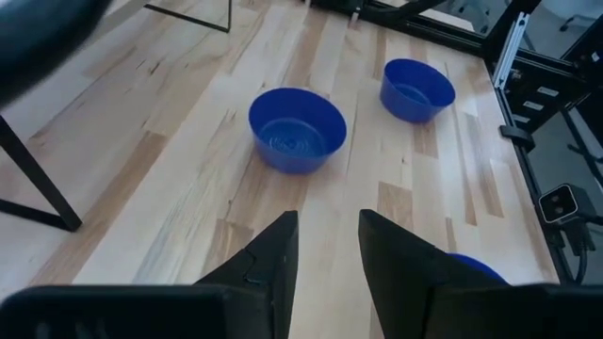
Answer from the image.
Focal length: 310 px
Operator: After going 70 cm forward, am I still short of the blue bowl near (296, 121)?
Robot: no
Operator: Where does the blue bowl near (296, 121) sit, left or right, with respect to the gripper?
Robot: Left, no doubt.
